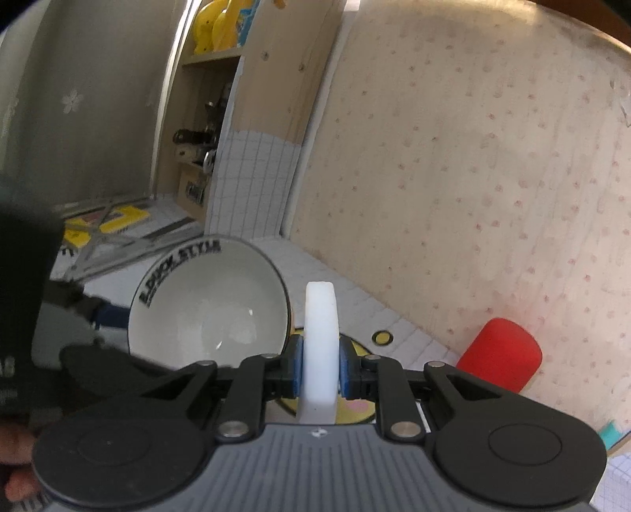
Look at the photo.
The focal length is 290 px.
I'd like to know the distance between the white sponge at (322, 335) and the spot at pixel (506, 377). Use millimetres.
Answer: About 217 mm, straight-line.
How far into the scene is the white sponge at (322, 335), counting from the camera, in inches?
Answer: Around 5.1 in.
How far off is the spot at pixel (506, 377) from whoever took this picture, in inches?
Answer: It's about 8.9 in away.
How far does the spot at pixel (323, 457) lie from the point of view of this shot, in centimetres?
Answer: That's 4.7 cm.
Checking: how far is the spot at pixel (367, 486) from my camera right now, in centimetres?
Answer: It's roughly 3.9 cm from the lens.
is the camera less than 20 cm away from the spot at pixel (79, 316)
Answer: yes
